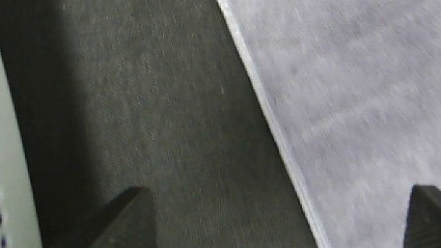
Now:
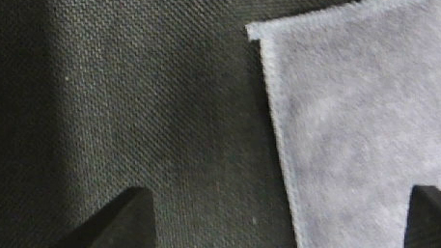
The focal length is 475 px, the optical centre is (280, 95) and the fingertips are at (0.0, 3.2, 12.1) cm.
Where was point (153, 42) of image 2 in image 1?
out of view
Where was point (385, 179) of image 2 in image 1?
[317, 34]
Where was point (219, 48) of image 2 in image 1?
out of view
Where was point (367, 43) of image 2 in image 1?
out of view
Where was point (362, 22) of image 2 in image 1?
out of view
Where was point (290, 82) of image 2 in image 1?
out of view
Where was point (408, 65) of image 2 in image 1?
out of view
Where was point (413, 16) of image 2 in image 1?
out of view
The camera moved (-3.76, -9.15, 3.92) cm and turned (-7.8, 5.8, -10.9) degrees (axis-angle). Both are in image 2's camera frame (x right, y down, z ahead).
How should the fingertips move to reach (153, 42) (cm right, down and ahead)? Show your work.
Same point in image 1: out of view, so can't triangulate
Depth ~ 17.8 cm
Right of the camera = (x - centre x) * depth / focal length = (153 - 280) * 17.8 / 475 = -4.8 cm
Down from the camera = (y - centre y) * depth / focal length = (42 - 95) * 17.8 / 475 = -2.0 cm
From the fingertips = (right, down, depth) - fingertips = (-4.8, -2.0, 17.8) - (0.0, 3.2, 12.1) = (-4.8, -5.2, 5.7) cm
Between the fingers? no
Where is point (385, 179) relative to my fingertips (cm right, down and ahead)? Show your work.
Same point in image 1: (317, 34)
Lens distortion: small
Corrected for the turn = (317, 34) rotated by (7.8, -5.8, 10.9) degrees = (287, -29)
Disparity in y = -29 - 179 = -208 px
Pixels from centre = -29 - 95 = -124 px
Depth = (focal length * move down - pixels from centre * move ahead) / disparity = (475 * (-9.15) - (-124) * 3.92) / (-208) = (-4346.25 - (-486.08)) / (-208) = -3860.17 / (-208) = 18.6 cm
Right of the camera = (x - centre x) * depth / focal length = (385 - 280) * 18.6 / 475 = 4.1 cm
Down from the camera = (y - centre y) * depth / focal length = (179 - 95) * 18.6 / 475 = 3.3 cm
From the fingertips = (right, down, depth) - fingertips = (4.1, 3.3, 18.6) - (0.0, 3.2, 12.1) = (4.1, 0.1, 6.5) cm
Between the fingers? no
